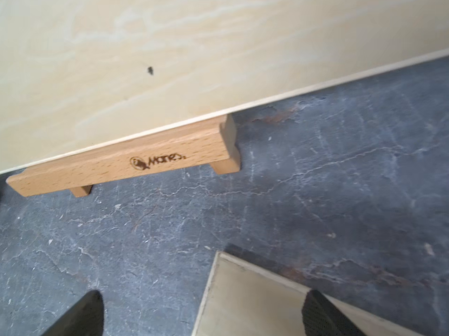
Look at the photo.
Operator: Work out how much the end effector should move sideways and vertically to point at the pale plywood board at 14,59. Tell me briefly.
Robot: That's 4.4 in to the left and 3.3 in up.
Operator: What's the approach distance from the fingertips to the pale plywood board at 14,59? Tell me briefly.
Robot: Approx. 3.5 in.
